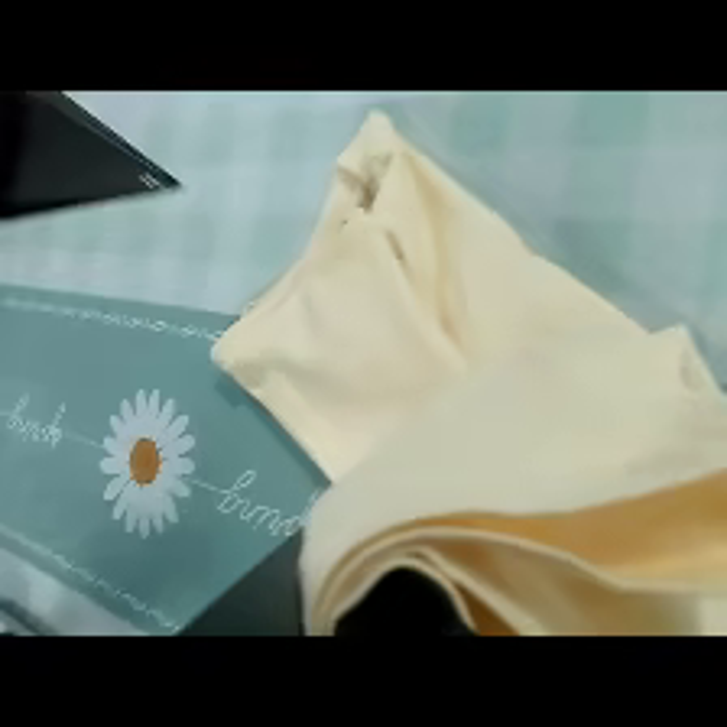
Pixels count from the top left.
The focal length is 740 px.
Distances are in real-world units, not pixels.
Between pixel (228,511) and pixel (160,592), the distance is 10.0 centimetres.
Comparing pixel (303,556) and pixel (160,592), the more distant object is pixel (160,592).
Looking at pixel (228,511) and pixel (34,485), the camera sits closer to pixel (228,511).
